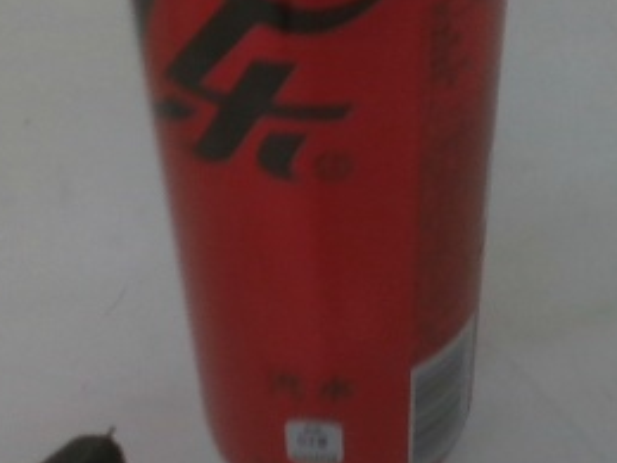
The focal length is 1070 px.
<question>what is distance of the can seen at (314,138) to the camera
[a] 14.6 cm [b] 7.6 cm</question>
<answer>a</answer>
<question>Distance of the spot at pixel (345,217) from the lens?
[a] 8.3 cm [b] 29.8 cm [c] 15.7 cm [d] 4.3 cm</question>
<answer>c</answer>
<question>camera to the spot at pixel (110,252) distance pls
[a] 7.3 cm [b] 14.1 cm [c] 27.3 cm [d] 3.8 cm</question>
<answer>c</answer>
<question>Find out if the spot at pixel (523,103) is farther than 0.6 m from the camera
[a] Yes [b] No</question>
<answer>b</answer>
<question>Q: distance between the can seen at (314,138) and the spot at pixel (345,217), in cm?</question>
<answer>1.6 cm</answer>
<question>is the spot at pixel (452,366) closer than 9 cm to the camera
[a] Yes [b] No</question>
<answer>b</answer>
